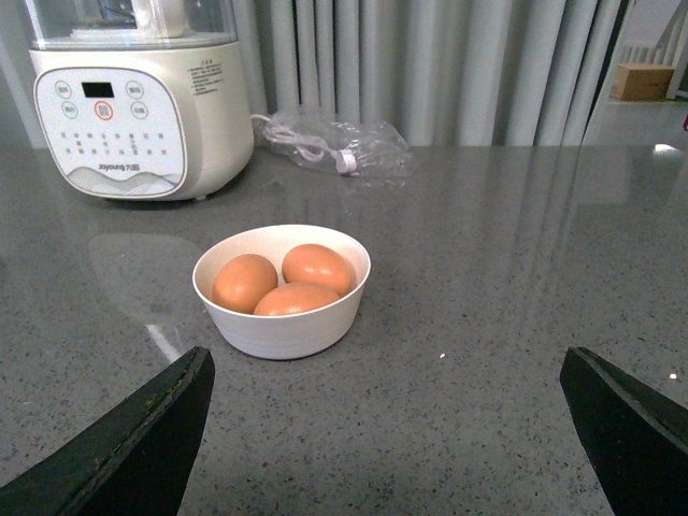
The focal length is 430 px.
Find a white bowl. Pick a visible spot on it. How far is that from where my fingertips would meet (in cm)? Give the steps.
Where the fingertips would meet: pixel (378, 359), depth ≈ 10.0 cm
White bowl: pixel (277, 338), depth ≈ 24.8 cm
Forward = object depth − fingertip depth = 24.8 − 10.0 = 14.8 cm
Right of the fingertips ≈ -4.7 cm
Down from the fingertips ≈ 2.1 cm
Distance = √(forward² + right² + down²) = √(14.8² + (-4.7)² + 2.1²) = 15.7 cm
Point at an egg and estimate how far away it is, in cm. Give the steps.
Pixel: (309, 262)
Opposite edges: (284, 258), (354, 276)
Apparent size = √((354 − 284)² + (276 − 258)²) = 72 px
Physical size ≈ 5.2 cm
Depth = focal length × physical size ÷ apparent size = 430 × 5.2 ÷ 72 = 31.1 cm
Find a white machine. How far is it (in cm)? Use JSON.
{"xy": [142, 101], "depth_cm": 40.2}
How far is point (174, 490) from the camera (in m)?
0.084
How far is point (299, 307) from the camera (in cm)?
25.1
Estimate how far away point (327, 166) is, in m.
0.594
